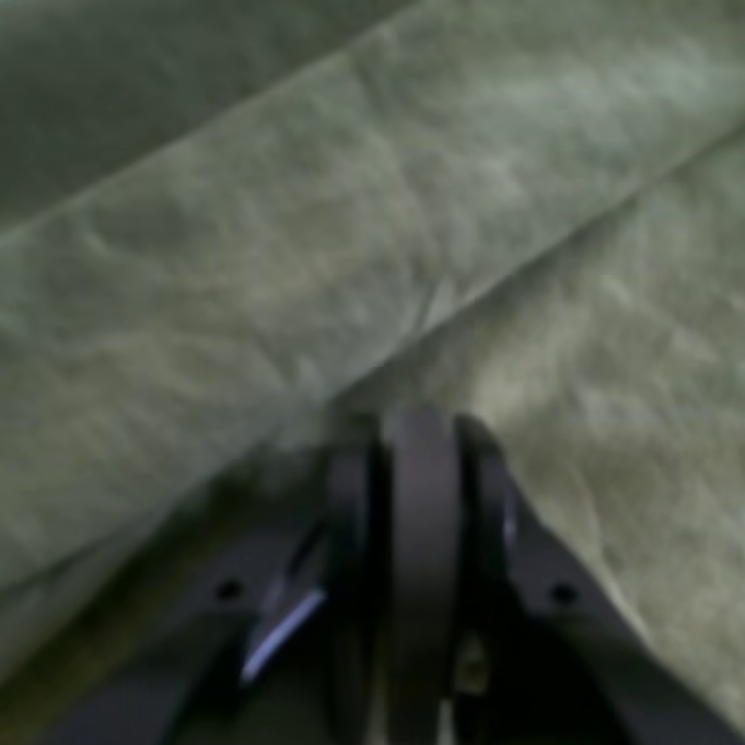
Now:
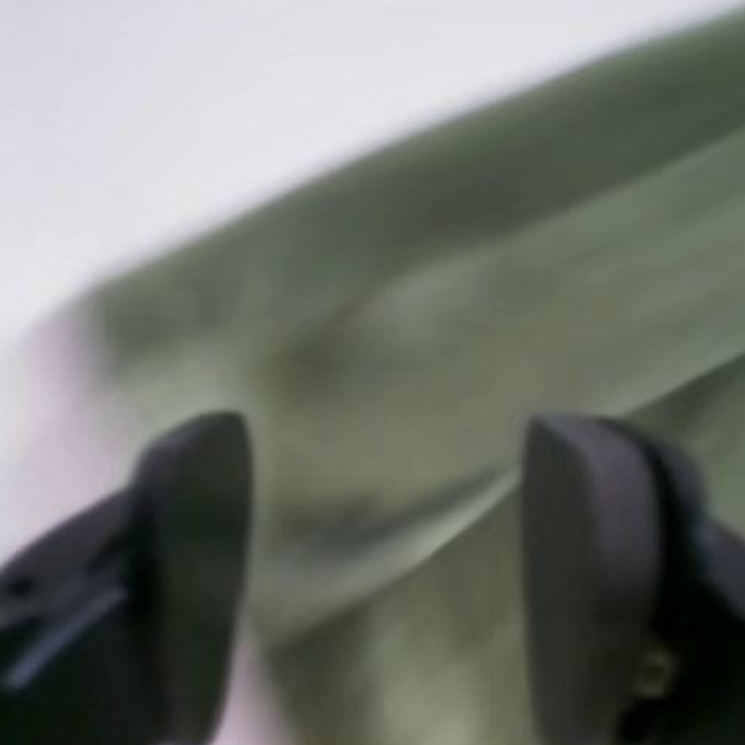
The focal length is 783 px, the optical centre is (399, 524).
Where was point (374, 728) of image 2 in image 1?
out of view
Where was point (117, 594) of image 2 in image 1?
on the gripper
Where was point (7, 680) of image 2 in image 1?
on the gripper
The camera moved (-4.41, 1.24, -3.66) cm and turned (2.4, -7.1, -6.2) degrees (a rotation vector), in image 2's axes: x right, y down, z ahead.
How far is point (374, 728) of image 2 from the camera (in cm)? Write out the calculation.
Same point in image 1: out of view, so can't triangulate
Estimated depth ≈ 15.6 cm
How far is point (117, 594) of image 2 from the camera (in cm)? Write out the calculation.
Same point in image 1: it moves with the camera, so can't triangulate
Estimated depth ≈ 8.5 cm
